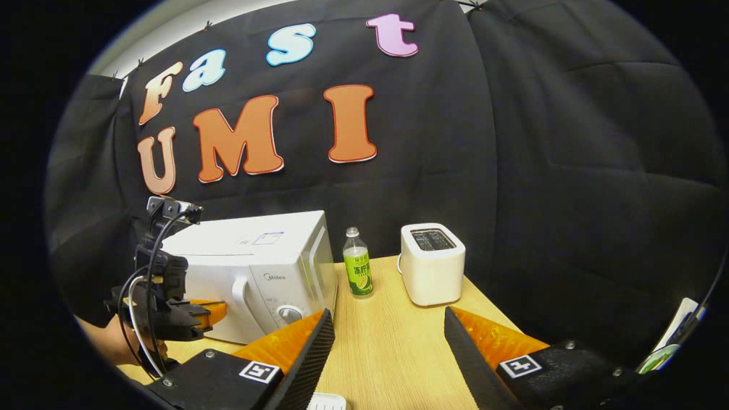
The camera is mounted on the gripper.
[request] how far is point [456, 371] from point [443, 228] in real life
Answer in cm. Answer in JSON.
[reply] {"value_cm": 38.8}
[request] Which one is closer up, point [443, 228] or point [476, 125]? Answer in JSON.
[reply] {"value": "point [443, 228]"}
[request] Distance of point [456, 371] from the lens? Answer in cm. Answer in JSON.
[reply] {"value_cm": 26.5}
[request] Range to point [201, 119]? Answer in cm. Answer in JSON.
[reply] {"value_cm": 64.8}
